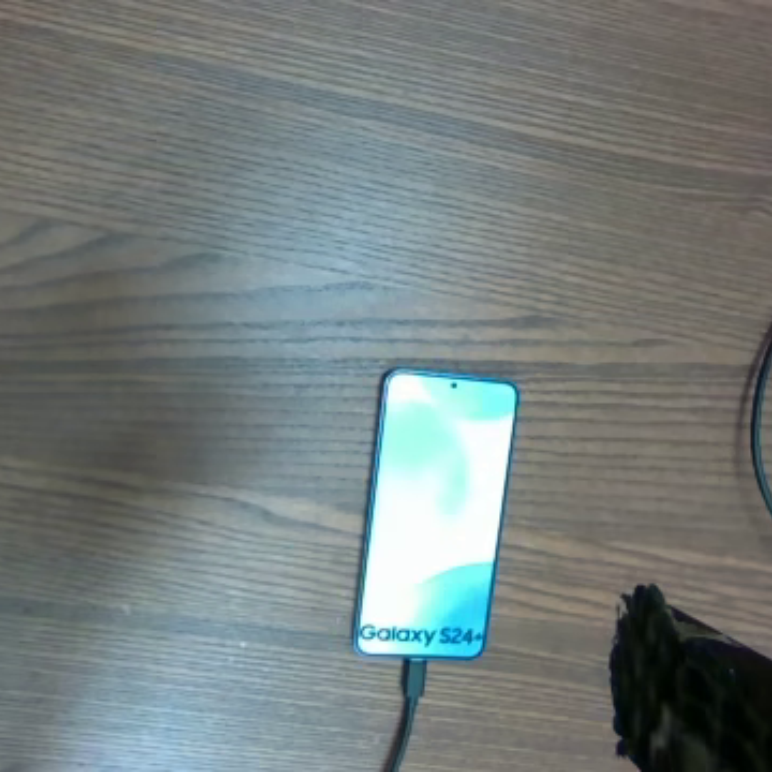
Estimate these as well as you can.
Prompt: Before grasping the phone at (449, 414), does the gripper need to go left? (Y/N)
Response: N.

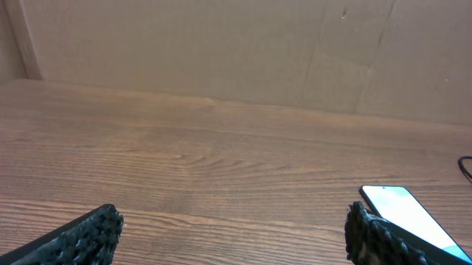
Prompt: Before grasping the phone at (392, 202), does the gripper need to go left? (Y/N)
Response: N.

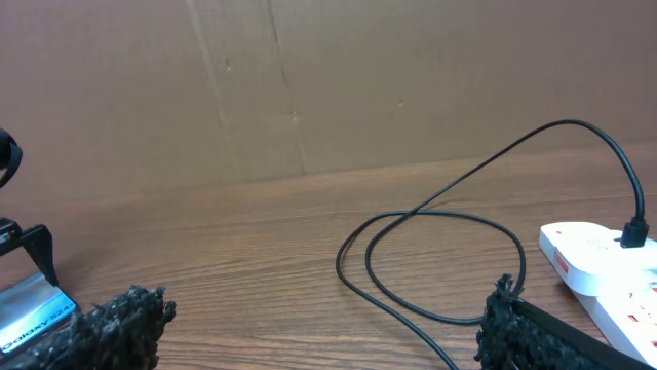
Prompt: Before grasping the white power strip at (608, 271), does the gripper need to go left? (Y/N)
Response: N.

